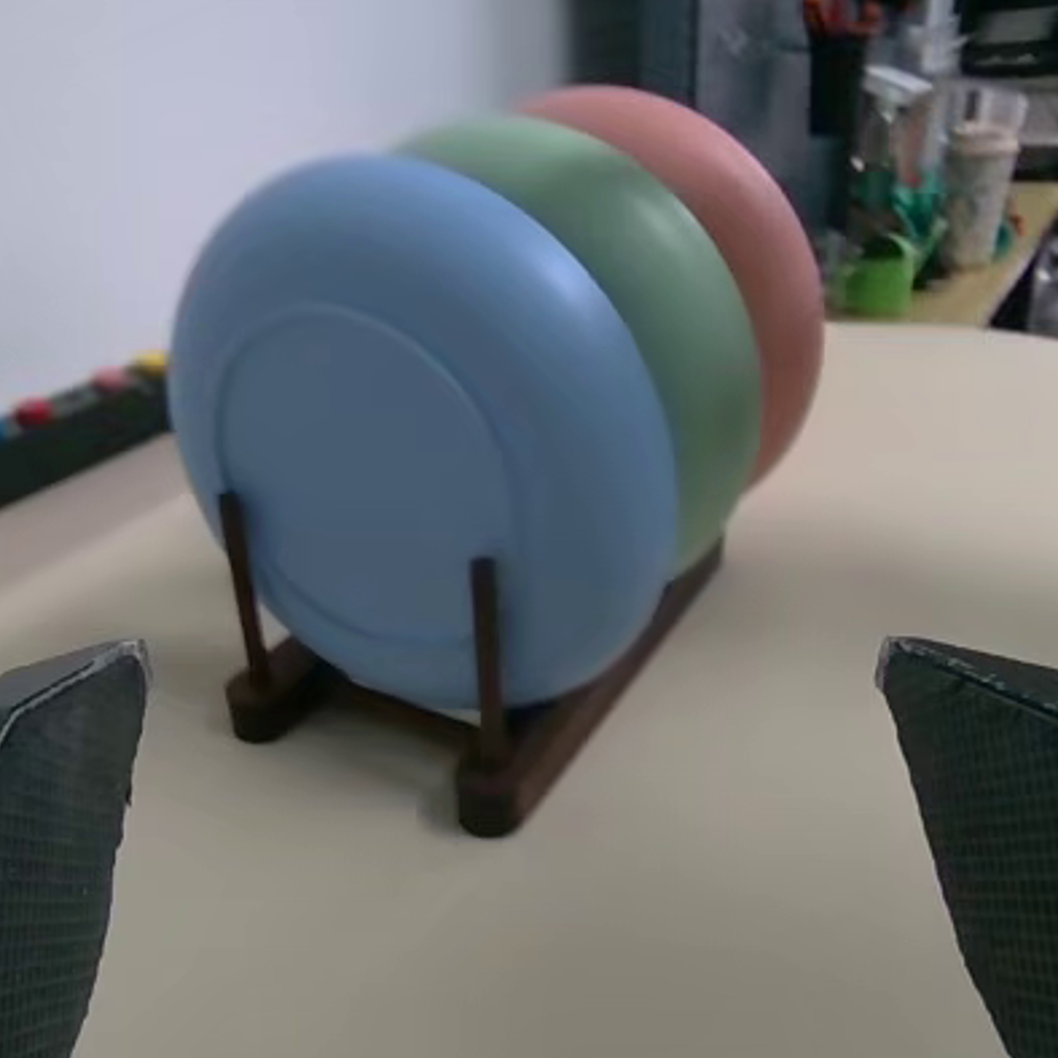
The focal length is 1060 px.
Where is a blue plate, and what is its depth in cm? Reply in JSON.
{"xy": [420, 393], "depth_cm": 29.9}
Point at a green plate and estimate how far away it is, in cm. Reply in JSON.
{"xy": [621, 224], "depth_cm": 32.7}
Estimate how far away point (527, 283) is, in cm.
28.0
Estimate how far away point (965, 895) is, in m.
0.088
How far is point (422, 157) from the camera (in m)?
0.349
